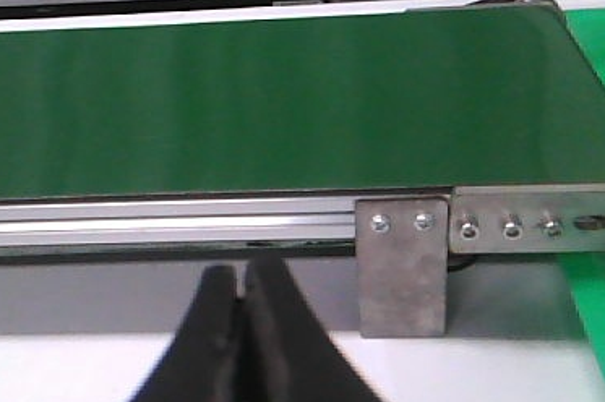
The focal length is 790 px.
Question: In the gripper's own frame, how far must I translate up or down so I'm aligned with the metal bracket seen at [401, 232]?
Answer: Down 74 mm.

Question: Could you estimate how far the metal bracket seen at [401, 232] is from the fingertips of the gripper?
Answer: 182 mm.

